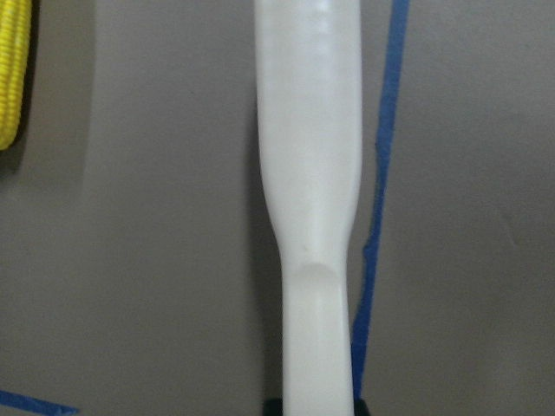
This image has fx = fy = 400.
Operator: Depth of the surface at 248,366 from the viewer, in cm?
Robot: 25.7 centimetres
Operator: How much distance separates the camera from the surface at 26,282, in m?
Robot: 0.284 metres
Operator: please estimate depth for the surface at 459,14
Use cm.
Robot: 23.7 centimetres
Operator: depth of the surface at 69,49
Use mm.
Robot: 279 millimetres
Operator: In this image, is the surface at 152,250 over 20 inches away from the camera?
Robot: no
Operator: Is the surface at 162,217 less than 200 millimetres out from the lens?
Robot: no
